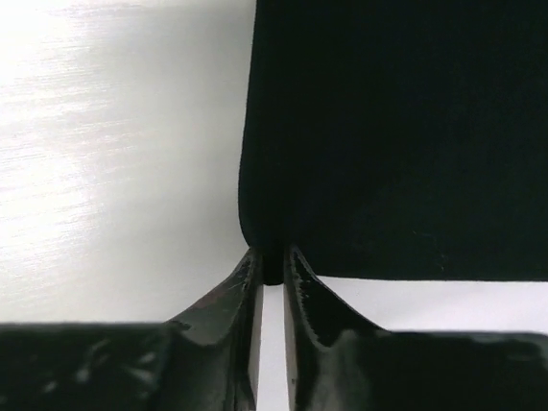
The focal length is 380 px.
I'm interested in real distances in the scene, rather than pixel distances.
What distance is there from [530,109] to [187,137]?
0.502 feet

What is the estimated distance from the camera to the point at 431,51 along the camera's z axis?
0.475 ft

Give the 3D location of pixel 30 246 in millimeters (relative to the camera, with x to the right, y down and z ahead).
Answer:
(-81, 13, 125)

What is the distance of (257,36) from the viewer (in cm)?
12.7

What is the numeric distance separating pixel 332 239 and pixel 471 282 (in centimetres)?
9.4

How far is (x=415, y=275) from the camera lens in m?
0.182

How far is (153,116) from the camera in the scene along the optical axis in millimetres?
121

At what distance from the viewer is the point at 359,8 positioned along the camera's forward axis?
0.132m

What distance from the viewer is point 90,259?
133 mm

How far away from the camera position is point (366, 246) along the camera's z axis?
169mm

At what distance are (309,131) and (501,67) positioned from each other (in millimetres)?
89

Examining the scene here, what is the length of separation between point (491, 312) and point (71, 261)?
0.709ft

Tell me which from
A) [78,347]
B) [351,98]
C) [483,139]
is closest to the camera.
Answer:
[78,347]

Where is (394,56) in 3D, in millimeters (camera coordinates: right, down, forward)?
(46, -57, 142)

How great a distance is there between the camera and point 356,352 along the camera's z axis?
0.039 meters

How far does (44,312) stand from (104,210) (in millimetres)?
44

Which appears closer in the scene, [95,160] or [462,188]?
[95,160]

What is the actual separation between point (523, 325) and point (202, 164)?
0.222m

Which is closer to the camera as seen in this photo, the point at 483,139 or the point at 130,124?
the point at 130,124

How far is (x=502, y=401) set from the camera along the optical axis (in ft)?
0.098

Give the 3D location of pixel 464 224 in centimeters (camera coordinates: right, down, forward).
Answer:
(9.3, 0.9, 17.9)

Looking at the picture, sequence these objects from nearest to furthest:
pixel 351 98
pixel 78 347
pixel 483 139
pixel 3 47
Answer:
pixel 78 347 < pixel 3 47 < pixel 351 98 < pixel 483 139

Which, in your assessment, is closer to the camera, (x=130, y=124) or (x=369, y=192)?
(x=130, y=124)
